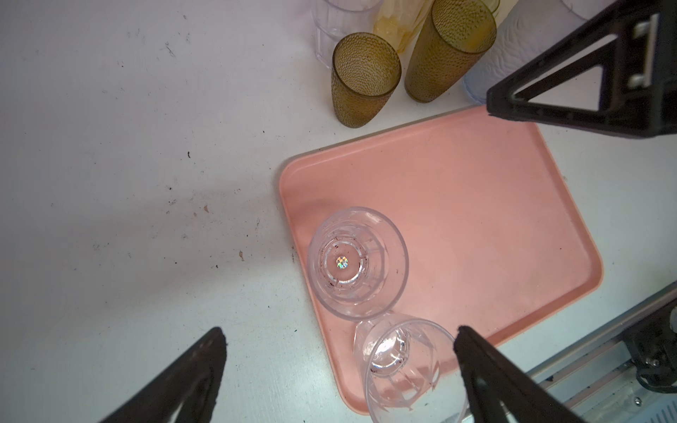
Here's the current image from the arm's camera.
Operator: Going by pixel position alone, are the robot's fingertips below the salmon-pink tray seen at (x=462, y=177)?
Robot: Yes.
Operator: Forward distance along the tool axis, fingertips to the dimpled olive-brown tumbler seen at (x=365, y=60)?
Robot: I'd say 23.7 centimeters.
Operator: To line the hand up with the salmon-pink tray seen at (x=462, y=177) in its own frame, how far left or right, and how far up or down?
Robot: The in-plane displacement from the gripper axis to the salmon-pink tray seen at (x=462, y=177) amounts to 16.5 centimeters right and 2.2 centimeters down.
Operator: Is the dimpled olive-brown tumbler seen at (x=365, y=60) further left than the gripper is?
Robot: no
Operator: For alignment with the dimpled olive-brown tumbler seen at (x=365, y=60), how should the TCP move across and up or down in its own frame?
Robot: Move the gripper 2.8 centimeters right and 10.5 centimeters up.
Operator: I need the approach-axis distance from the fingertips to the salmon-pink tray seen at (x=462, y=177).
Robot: I'd say 24.1 centimeters.
